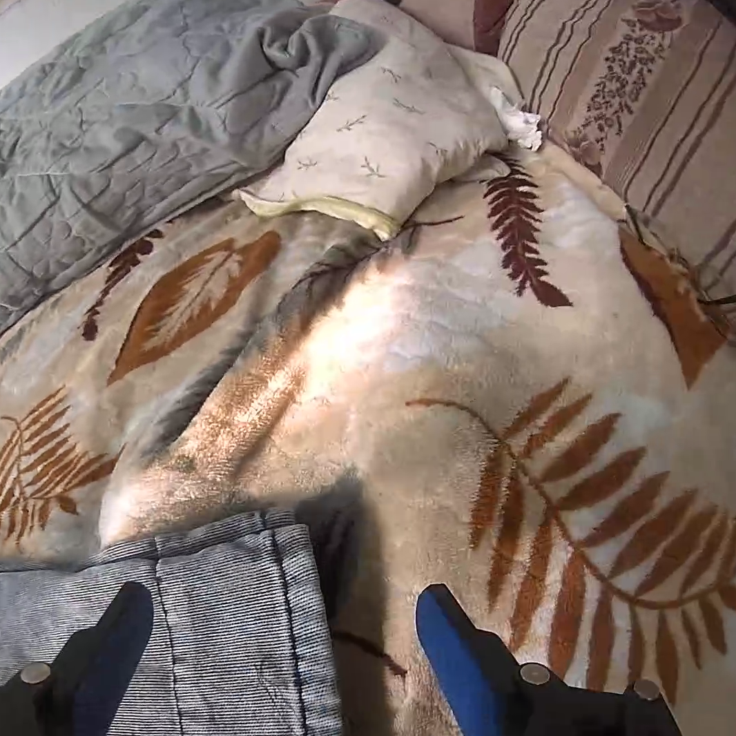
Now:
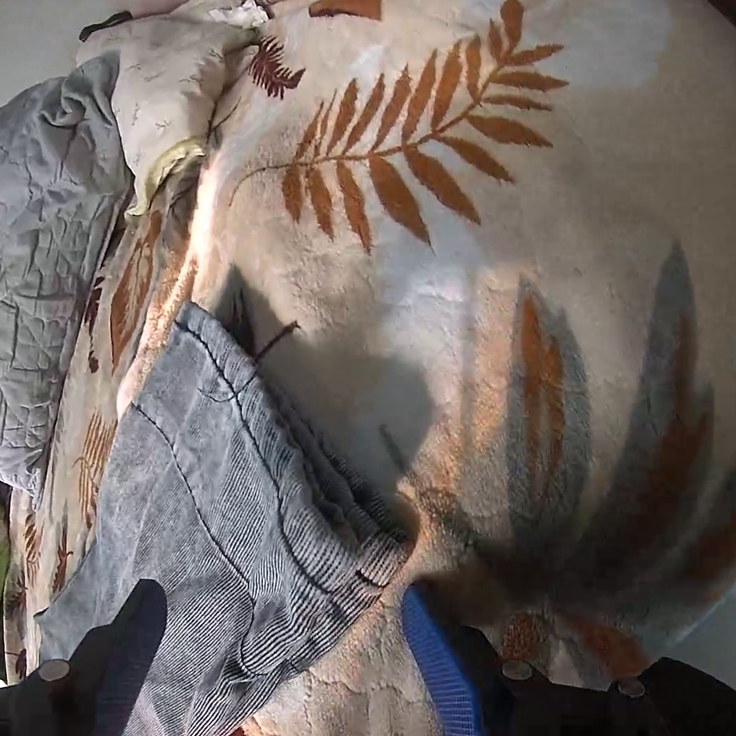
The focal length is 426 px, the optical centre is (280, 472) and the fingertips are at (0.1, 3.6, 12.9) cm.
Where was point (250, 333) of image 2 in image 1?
[335, 587]
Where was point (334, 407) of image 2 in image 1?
out of view
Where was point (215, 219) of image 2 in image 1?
[367, 382]
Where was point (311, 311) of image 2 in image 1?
[424, 676]
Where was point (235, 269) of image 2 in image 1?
[357, 488]
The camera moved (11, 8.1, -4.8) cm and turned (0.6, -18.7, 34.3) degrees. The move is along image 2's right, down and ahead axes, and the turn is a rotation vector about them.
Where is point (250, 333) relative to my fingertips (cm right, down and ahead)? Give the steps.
In image 1: (335, 587)
Lens distortion: small
With the camera's turn undone = (335, 587) rotated by (-0.6, 18.7, -34.3) degrees = (547, 505)
Shift in x = 547 − 250 = 297 px
Pixels from centre = 547 − 280 = 267 px
Depth = (focal length × move right − pixels from centre × move ahead) / shift = (426 × 11 − 267 × (-4.8)) / 297 = (4686 − (-1281.6)) / 297 = 5967.6 / 297 = 20.1 cm
Right of the camera ≈ -1.5 cm
Down from the camera ≈ -6.8 cm
From the fingertips = (right, down, depth) − fingertips = (-1.5, -6.8, 20.1) − (0.1, 3.6, 12.9) = (-1.6, -10.4, 7.2) cm
Between the fingers? no
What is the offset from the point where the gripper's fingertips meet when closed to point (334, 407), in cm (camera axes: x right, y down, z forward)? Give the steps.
In image 1: out of view, so can't triangulate
Depth by eye ≈ 14.1 cm
Right of the camera = (x − centre x) × depth / focal length = (334 − 280) × 14.1 / 426 = 1.8 cm
Down from the camera = (y − centre y) × depth / focal length = (407 − 472) × 14.1 / 426 = -2.2 cm
From the fingertips = (right, down, depth) − fingertips = (1.8, -2.2, 14.1) − (0.1, 3.6, 12.9) = (1.7, -5.8, 1.2) cm
Between the fingers? no
